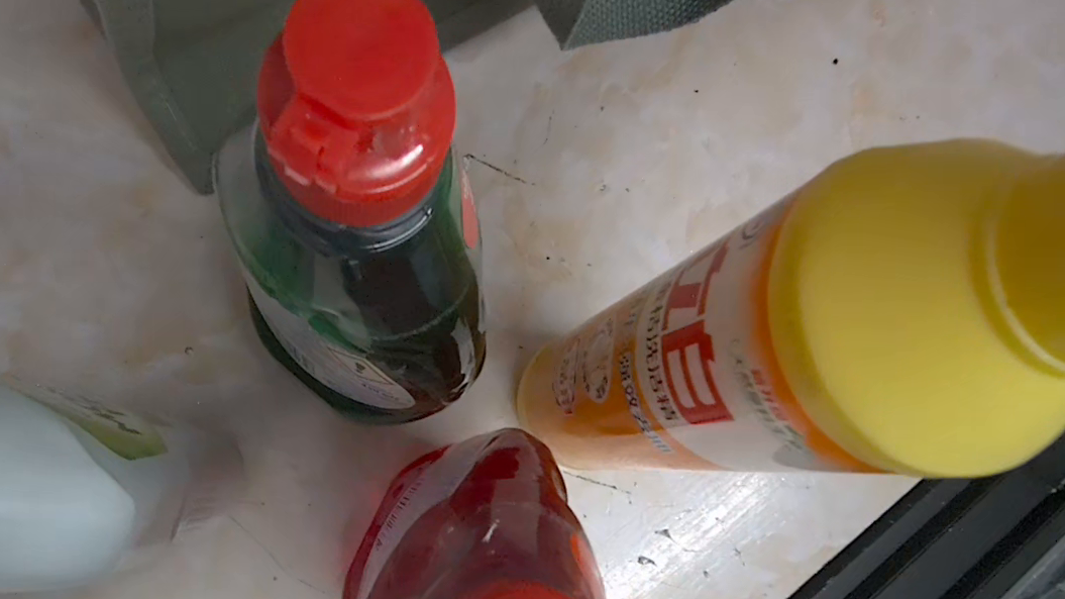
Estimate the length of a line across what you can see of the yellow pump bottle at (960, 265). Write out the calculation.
Actual size ≈ 4.8 cm
Edge pixels: (936, 144), (1001, 470)
Apparent size = √((1001 − 936)² + (470 − 144)²) = 332 px
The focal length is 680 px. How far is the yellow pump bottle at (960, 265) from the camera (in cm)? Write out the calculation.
Distance = focal length × actual size / apparent size = 680 × 4.8 / 332 = 9.8 cm
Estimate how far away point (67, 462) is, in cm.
13.0
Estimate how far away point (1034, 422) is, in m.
0.099
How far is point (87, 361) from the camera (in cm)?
27.1
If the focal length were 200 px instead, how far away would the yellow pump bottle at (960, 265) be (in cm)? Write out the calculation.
Distance = focal length × actual size / apparent size = 200 × 4.8 / 332 = 2.9 cm
